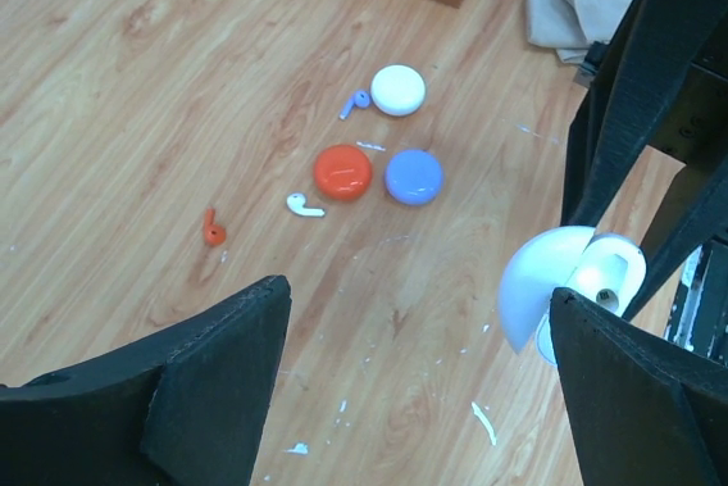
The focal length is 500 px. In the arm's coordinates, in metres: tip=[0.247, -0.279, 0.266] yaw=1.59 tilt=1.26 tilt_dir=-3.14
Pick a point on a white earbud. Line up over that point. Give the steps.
White earbud: at (297, 199)
Where the gripper would land: (398, 377)
Gap right in the image: about -0.089 m
Gap up in the image: about 0.139 m
Image right, in the arm's axes = (cos(yaw), sin(yaw)) = (cos(1.59), sin(1.59)) = (-0.019, 1.000)
Image up, in the arm's axes = (-sin(yaw), cos(yaw)) = (-1.000, -0.019)
Move = gap right * image right + gap up * image up = -0.089 * (-0.019, 1.000) + 0.139 * (-1.000, -0.019) = (-0.137, -0.092) m
Target = tip + move = (0.247, -0.279) + (-0.137, -0.092) = (0.110, -0.371) m
Length of the move = sqrt((-0.137)^2 + (-0.092)^2) = 0.165 m
Lined up before moving (within 0.02 m)? 0.165 >= 0.02, so no
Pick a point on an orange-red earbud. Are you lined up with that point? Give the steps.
Orange-red earbud: at (214, 236)
Where the gripper would land: (398, 377)
Gap right in the image: about -0.152 m
Gap up in the image: about 0.103 m
Image right, in the arm's axes = (cos(yaw), sin(yaw)) = (cos(1.59), sin(1.59)) = (-0.019, 1.000)
Image up, in the arm's axes = (-sin(yaw), cos(yaw)) = (-1.000, -0.019)
Move = gap right * image right + gap up * image up = -0.152 * (-0.019, 1.000) + 0.103 * (-1.000, -0.019) = (-0.100, -0.154) m
Target = tip + move = (0.247, -0.279) + (-0.100, -0.154) = (0.147, -0.433) m
Length of the move = sqrt((-0.100)^2 + (-0.154)^2) = 0.184 m
Lined up (within 0.02 m)? 0.184 >= 0.02, so no
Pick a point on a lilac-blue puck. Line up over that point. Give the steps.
Lilac-blue puck: at (414, 173)
Where the gripper would land: (398, 377)
Gap right in the image: about 0.007 m
Gap up in the image: about 0.164 m
Image right, in the arm's axes = (cos(yaw), sin(yaw)) = (cos(1.59), sin(1.59)) = (-0.019, 1.000)
Image up, in the arm's axes = (-sin(yaw), cos(yaw)) = (-1.000, -0.019)
Move = gap right * image right + gap up * image up = 0.007 * (-0.019, 1.000) + 0.164 * (-1.000, -0.019) = (-0.164, 0.004) m
Target = tip + move = (0.247, -0.279) + (-0.164, 0.004) = (0.083, -0.275) m
Length of the move = sqrt((-0.164)^2 + 0.004^2) = 0.164 m
Lined up before moving (within 0.02 m)? 0.164 >= 0.02, so no
